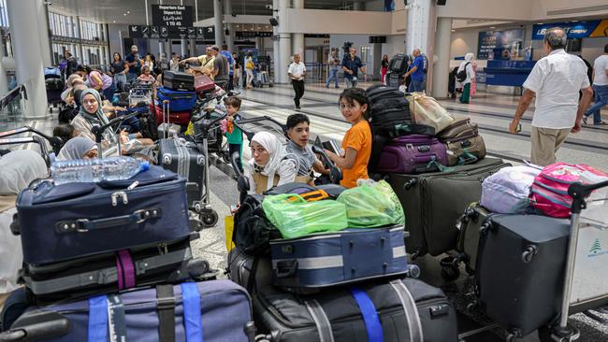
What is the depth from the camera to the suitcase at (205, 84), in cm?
693.4
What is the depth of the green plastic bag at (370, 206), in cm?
216.0
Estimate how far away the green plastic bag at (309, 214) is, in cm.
207.8
